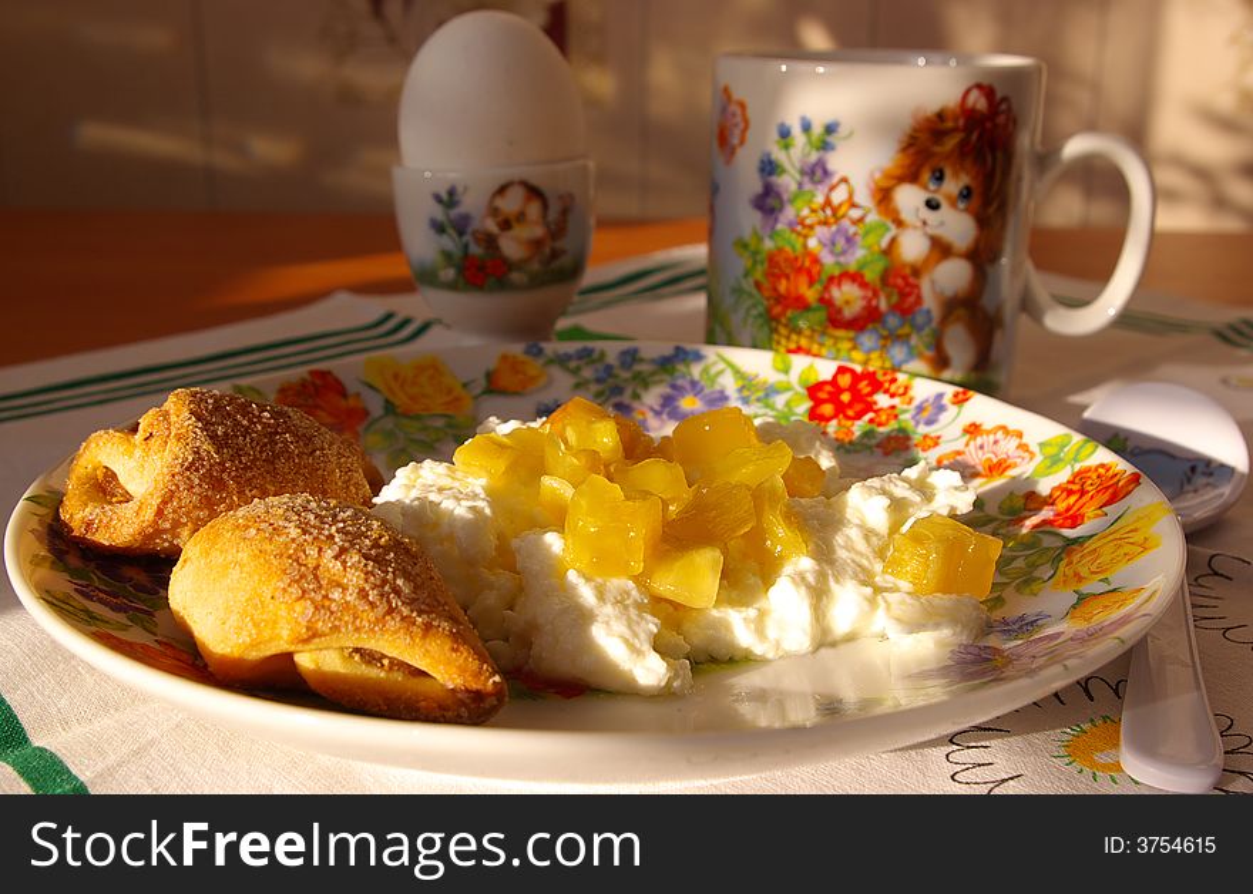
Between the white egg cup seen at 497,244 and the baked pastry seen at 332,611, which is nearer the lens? baked pastry
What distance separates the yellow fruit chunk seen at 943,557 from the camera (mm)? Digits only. 324
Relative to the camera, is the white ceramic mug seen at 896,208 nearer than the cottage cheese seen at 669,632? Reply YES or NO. NO
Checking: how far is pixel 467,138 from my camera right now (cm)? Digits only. 48.5
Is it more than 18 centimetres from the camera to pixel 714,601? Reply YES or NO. YES
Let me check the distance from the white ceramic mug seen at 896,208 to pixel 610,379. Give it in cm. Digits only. 7.8
